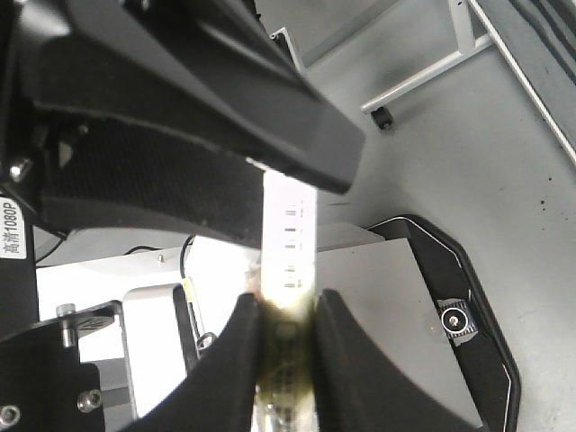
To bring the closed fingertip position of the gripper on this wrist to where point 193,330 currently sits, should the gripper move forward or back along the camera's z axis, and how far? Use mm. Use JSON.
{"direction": "forward", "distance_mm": 67}

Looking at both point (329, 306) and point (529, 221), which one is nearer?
point (329, 306)

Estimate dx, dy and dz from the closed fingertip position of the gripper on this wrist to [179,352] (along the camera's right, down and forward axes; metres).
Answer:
(-0.044, 0.024, 0.053)

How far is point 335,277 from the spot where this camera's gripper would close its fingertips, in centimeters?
61.4

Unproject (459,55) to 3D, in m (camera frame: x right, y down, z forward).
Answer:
(0.392, -0.354, 1.039)

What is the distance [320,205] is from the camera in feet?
4.010

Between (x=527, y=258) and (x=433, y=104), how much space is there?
16.88 inches

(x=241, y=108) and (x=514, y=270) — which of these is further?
(x=514, y=270)

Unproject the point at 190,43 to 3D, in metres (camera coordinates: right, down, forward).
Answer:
(-0.022, -0.035, 0.096)

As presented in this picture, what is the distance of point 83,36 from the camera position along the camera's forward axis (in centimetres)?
7.3

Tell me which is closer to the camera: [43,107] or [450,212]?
[43,107]

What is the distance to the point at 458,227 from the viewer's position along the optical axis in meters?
1.030

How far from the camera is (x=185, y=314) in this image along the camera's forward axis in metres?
0.184

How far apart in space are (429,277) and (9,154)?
938 mm

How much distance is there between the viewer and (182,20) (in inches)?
3.83

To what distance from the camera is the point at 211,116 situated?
0.280 feet

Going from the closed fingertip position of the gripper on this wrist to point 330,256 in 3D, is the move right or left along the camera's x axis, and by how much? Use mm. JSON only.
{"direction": "right", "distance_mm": 64}

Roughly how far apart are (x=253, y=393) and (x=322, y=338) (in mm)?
18

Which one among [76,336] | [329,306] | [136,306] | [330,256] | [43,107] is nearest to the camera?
[43,107]

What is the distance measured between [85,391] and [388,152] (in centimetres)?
102.9

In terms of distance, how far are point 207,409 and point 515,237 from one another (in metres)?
1.034

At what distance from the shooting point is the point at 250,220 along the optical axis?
0.121 metres

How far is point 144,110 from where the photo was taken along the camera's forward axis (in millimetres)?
83

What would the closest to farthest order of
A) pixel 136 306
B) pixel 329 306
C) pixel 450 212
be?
pixel 329 306 < pixel 136 306 < pixel 450 212

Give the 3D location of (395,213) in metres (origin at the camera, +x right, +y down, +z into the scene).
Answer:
(0.262, 0.018, 1.110)

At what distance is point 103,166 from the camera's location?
4.49 inches

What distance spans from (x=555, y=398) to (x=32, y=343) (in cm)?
100.4
